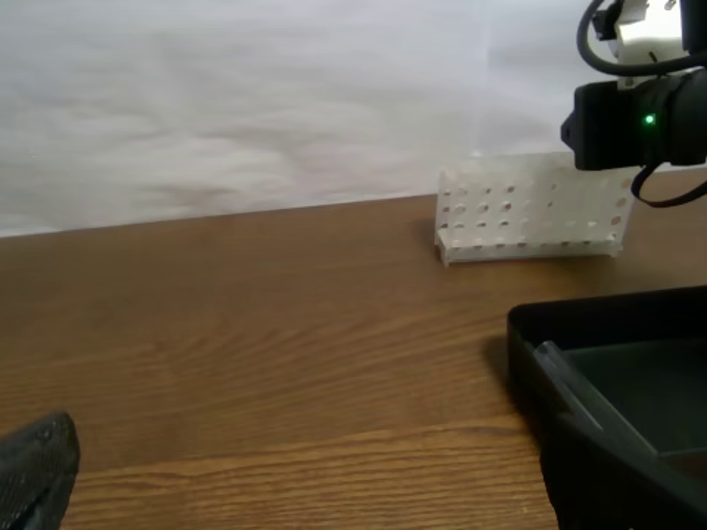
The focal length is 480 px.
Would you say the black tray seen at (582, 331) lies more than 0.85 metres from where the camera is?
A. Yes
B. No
B
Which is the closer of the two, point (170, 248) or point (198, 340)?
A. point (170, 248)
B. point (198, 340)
B
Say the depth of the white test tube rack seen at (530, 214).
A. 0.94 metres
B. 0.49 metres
B
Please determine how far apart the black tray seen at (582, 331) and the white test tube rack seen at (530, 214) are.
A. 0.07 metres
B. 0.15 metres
B
